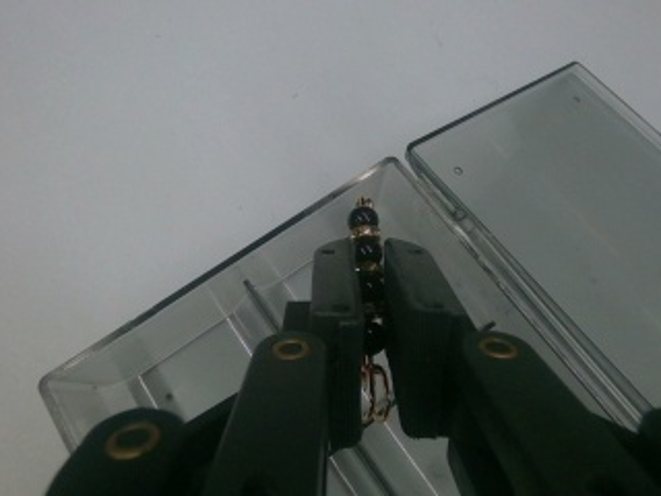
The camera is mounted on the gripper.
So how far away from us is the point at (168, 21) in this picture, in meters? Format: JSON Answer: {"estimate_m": 0.221}
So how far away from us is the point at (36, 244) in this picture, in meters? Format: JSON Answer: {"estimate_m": 0.178}
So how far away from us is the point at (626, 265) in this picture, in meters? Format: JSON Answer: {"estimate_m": 0.186}
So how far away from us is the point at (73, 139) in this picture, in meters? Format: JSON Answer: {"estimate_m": 0.196}
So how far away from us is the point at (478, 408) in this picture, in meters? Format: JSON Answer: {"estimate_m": 0.061}
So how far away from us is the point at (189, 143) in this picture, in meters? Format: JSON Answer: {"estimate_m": 0.198}
